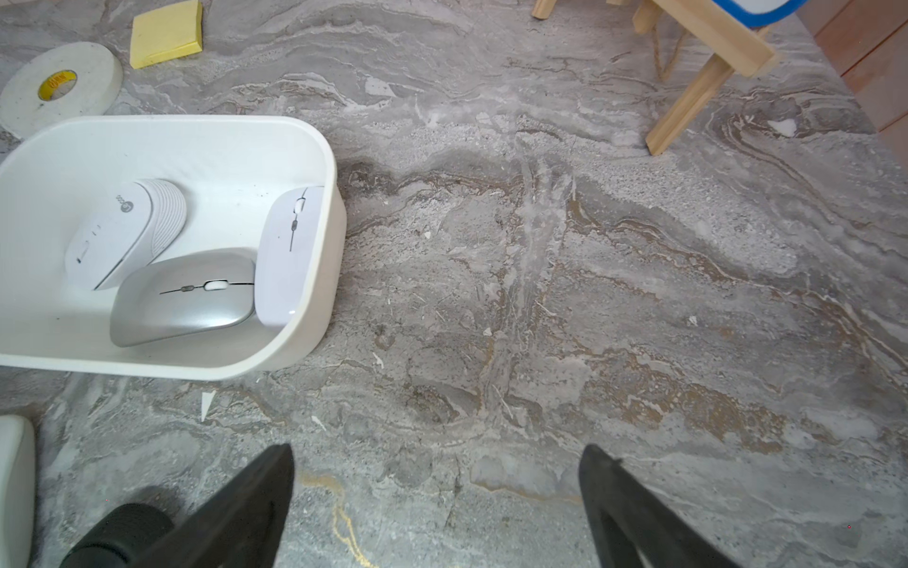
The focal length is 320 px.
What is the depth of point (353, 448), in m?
0.21
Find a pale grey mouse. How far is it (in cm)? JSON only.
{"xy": [187, 294], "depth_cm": 23.5}
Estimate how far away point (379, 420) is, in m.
0.22
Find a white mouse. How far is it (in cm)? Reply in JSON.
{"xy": [291, 223], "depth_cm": 24.1}
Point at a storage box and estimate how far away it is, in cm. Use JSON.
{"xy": [234, 160], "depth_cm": 26.4}
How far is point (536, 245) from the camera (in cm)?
25.0
